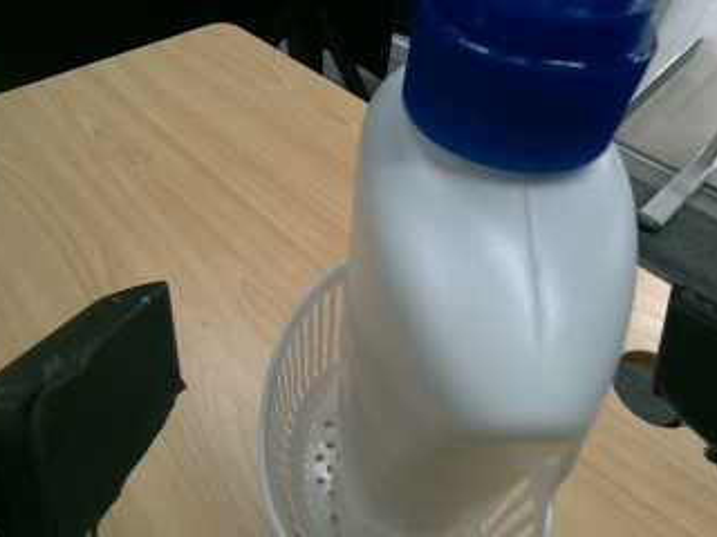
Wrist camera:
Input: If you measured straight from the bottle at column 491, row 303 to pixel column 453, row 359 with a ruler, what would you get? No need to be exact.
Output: 0.01 metres
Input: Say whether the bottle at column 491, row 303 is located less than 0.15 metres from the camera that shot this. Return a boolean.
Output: True
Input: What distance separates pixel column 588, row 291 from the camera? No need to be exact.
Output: 0.07 metres
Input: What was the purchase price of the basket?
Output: The photograph does not show its price.
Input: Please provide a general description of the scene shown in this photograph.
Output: A white plastic bottle with a blue cap stands in a white slatted plastic basket on a table with a light wood-grain surface. The dark jaws of a gripper are visible at the left and right edges. Beyond the table, part of a grey floor and a metallic leg of some furniture can be seen.
